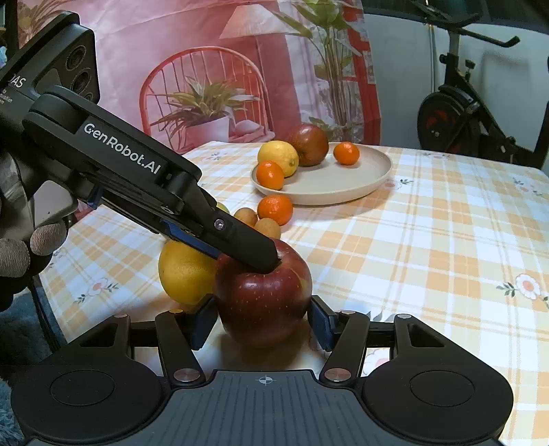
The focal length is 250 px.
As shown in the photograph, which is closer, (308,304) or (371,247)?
(308,304)

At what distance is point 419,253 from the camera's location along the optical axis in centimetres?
19.2

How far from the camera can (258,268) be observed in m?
0.115

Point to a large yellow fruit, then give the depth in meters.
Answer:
[185, 274], 0.171 meters

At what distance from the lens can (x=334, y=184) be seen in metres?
0.320

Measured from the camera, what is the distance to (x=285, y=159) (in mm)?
331

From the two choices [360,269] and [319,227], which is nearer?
[360,269]

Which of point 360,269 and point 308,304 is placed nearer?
point 308,304

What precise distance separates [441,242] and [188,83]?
0.757 meters

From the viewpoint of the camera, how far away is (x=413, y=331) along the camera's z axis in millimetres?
75

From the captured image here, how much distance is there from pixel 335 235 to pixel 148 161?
7.69 inches

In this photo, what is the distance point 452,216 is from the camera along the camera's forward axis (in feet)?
0.718

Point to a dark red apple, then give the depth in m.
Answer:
(262, 298), 0.113 m

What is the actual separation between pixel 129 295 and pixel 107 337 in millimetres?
179

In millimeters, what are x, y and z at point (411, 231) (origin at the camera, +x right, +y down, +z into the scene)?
(144, -9, 218)

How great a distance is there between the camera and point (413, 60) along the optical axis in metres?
1.034

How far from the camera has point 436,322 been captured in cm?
13.7

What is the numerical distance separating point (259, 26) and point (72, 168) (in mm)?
835

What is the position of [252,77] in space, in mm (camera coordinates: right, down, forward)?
(-34, -521, 700)

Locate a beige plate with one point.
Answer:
(343,185)
